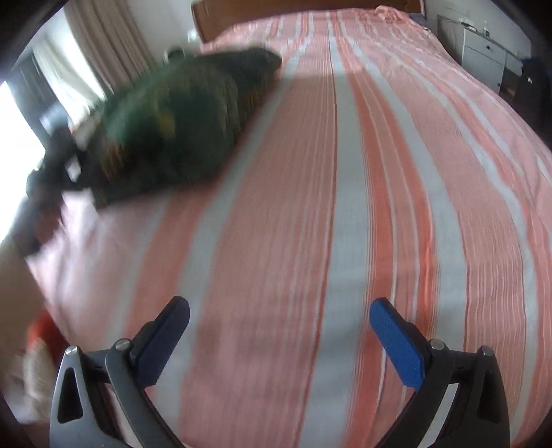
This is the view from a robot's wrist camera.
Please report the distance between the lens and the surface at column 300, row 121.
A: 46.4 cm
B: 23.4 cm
B
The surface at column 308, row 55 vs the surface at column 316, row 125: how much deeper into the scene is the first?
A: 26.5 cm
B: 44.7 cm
A
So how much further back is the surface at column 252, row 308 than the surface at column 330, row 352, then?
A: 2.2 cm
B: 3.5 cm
A
